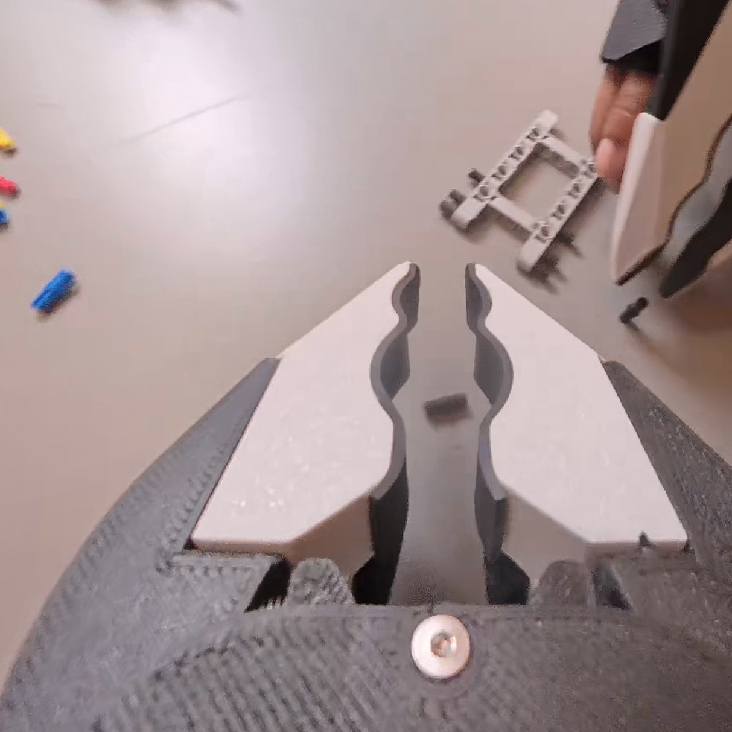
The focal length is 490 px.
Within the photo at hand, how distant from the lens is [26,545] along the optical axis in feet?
0.540

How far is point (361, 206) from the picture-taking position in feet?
0.678

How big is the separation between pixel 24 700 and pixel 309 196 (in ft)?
0.600

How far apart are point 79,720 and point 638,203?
179 millimetres

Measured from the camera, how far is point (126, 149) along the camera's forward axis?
211 millimetres

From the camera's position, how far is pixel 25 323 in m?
0.186

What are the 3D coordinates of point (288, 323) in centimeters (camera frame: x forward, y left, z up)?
(18.8, 2.7, 1.8)

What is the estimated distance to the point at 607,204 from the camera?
8.34 inches

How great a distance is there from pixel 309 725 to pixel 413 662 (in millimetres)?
11

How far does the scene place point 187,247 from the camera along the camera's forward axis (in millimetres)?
197

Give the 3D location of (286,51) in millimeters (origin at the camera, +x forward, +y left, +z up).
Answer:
(235, 38, 158)

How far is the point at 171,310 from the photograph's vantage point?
189mm

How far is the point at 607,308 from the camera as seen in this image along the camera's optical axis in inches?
7.62
